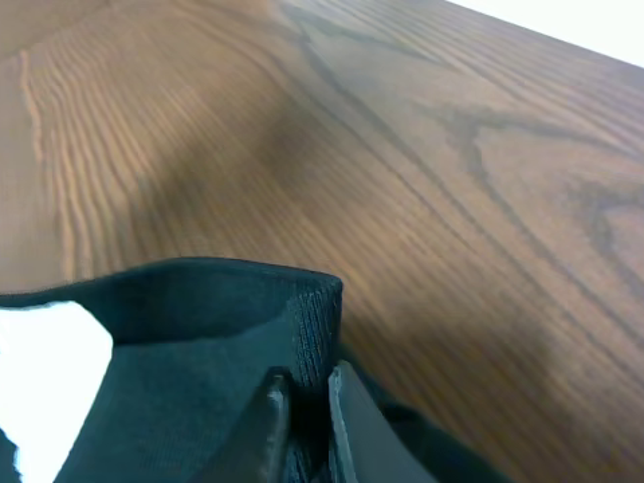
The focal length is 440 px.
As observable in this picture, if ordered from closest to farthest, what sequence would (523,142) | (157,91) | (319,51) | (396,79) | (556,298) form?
1. (556,298)
2. (523,142)
3. (396,79)
4. (319,51)
5. (157,91)

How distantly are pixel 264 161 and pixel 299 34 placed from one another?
164 millimetres

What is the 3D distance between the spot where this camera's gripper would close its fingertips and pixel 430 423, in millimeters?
94

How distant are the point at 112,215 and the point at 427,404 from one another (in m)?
0.236

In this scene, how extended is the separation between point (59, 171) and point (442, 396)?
333mm

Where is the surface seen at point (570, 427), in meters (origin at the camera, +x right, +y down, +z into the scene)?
(0.090, 0.067, 0.159)

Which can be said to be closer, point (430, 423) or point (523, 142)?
point (430, 423)

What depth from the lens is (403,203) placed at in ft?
0.788

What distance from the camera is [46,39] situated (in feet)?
1.782

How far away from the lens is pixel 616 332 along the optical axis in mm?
175

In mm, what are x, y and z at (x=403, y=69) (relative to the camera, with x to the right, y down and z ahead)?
(58, -125, 315)

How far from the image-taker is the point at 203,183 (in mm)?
291

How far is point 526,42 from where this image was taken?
0.984 feet

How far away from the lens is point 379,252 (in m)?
0.224

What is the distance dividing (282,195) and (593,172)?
167mm

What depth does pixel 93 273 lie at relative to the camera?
264mm

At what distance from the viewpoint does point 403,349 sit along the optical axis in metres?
0.191

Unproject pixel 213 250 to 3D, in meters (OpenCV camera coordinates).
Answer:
(-0.063, 0.005, 0.252)

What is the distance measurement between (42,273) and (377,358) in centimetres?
22.5

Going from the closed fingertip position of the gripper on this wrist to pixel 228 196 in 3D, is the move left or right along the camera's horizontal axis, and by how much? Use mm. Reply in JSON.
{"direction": "left", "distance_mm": 56}

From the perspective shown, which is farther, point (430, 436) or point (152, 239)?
point (152, 239)

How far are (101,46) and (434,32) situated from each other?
1.232ft

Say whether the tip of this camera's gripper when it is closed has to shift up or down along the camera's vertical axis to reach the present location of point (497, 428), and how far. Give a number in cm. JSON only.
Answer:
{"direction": "down", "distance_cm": 3.5}

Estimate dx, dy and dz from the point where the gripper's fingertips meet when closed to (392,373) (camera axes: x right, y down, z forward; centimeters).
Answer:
(3.3, 2.1, 9.0)

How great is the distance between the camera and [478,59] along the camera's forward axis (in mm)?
302

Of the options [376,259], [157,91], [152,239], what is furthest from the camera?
[157,91]

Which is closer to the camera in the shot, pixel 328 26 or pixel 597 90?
pixel 597 90
